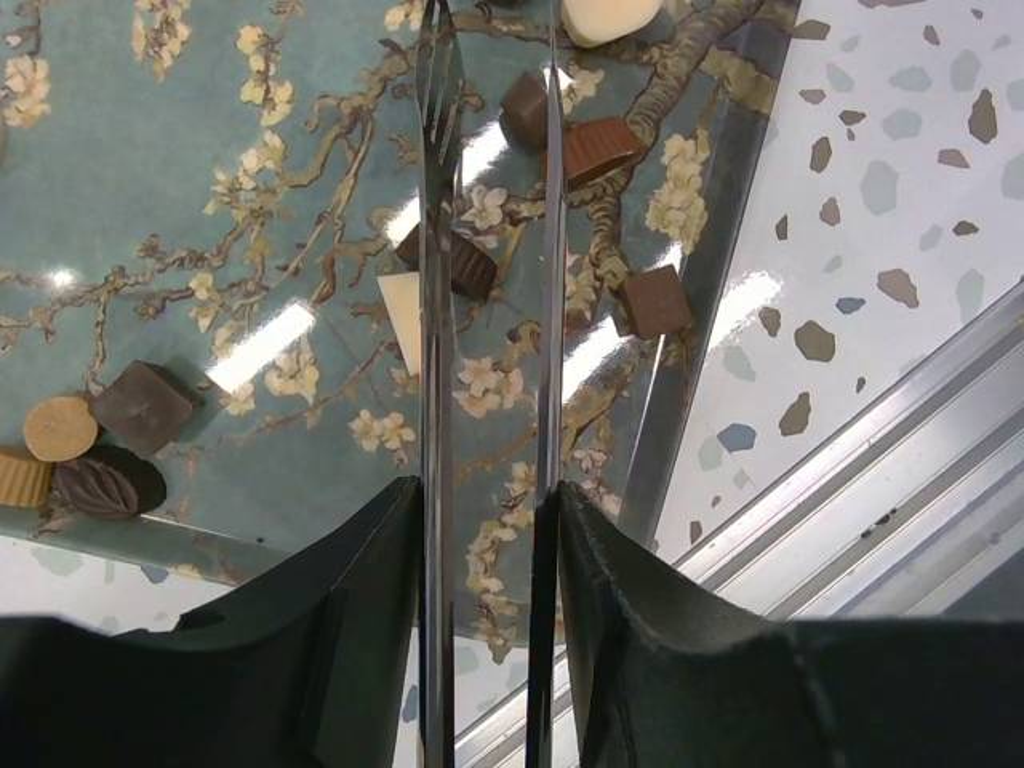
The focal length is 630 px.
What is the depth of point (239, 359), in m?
0.235
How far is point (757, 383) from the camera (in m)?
0.252
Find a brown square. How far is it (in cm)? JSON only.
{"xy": [656, 304], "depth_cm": 22.5}
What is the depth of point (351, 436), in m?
0.241
